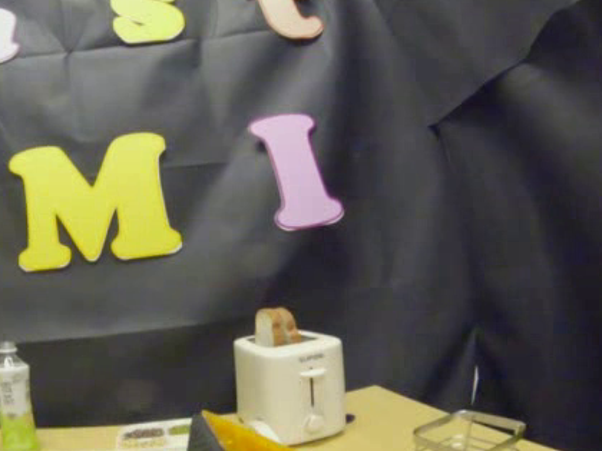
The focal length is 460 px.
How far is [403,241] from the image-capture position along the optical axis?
114.2cm

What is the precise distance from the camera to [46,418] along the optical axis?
775 millimetres

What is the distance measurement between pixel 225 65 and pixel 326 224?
512mm

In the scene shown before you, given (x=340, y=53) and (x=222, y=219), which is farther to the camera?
(x=340, y=53)

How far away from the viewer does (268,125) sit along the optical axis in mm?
1105

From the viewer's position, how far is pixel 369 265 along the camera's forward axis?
111.0 centimetres

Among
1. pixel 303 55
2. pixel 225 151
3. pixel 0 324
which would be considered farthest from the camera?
pixel 303 55

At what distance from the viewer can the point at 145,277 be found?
0.929 m

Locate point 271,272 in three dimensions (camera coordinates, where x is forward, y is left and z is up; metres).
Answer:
(1.019, 0.063, -0.117)

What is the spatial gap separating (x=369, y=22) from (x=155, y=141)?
779mm

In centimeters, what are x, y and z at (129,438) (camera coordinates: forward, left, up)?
(63.5, 24.3, -39.8)

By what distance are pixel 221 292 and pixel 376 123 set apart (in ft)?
2.103

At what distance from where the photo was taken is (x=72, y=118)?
0.949 meters

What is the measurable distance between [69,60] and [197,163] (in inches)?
17.63

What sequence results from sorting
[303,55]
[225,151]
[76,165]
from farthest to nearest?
[303,55]
[225,151]
[76,165]

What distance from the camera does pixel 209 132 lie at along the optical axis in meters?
1.060

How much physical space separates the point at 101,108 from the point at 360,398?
92.1 cm

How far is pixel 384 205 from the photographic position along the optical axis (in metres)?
1.157

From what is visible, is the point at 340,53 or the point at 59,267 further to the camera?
the point at 340,53

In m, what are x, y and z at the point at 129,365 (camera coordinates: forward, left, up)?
(0.868, 0.336, -0.337)

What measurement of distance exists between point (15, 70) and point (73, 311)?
2.309ft

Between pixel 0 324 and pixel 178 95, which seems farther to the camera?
pixel 178 95

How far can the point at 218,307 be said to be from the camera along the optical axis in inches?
37.79
